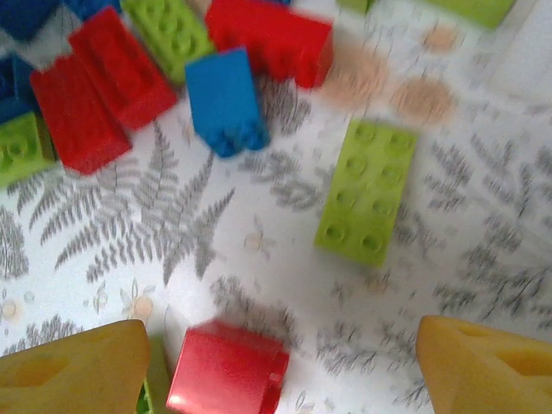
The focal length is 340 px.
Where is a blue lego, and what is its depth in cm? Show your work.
Pixel: (227, 116)
Edge pixels: (212, 55), (237, 152)
Size in the image = √((237 - 212)² + (152 - 55)²) = 100 px
True size ≈ 4.9 cm
Depth = focal length · true size / size in the image = 340 · 4.9 / 100 = 16.7 cm
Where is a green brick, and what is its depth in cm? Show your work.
Pixel: (357, 223)
Edge pixels: (347, 256), (386, 125)
Size in the image = √((386 - 347)² + (256 - 125)²) = 137 px
True size ≈ 6.3 cm
Depth = focal length · true size / size in the image = 340 · 6.3 / 137 = 15.6 cm
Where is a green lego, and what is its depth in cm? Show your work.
Pixel: (26, 144)
Edge pixels: (9, 122), (30, 174)
Size in the image = √((30 - 9)² + (174 - 122)²) = 56 px
True size ≈ 3.3 cm
Depth = focal length · true size / size in the image = 340 · 3.3 / 56 = 20.0 cm
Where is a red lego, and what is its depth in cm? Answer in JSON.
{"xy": [230, 368], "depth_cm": 13.4}
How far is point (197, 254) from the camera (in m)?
0.178
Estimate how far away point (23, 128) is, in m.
0.196
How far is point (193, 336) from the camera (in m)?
0.138
